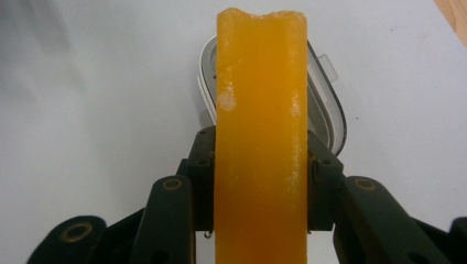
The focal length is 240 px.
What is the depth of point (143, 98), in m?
0.23
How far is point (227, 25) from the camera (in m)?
0.08
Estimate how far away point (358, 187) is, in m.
0.07
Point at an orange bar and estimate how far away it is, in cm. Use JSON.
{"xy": [260, 183], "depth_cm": 7.6}
